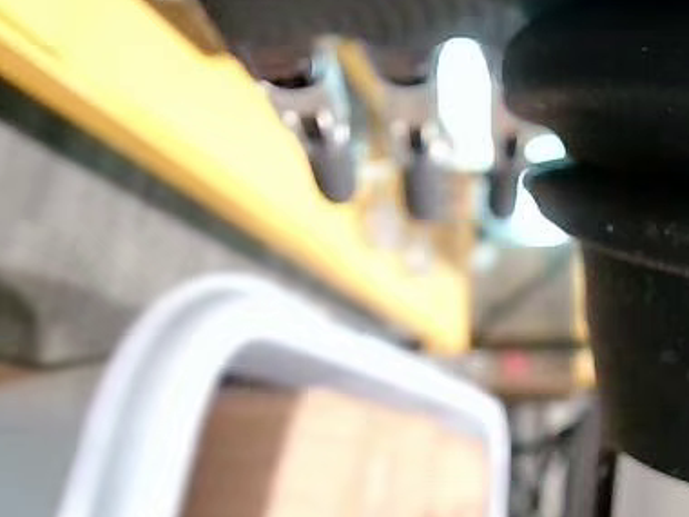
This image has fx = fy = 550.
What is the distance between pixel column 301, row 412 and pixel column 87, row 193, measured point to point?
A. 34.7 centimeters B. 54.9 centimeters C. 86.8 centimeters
B
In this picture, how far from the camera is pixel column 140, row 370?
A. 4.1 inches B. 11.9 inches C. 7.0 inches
C
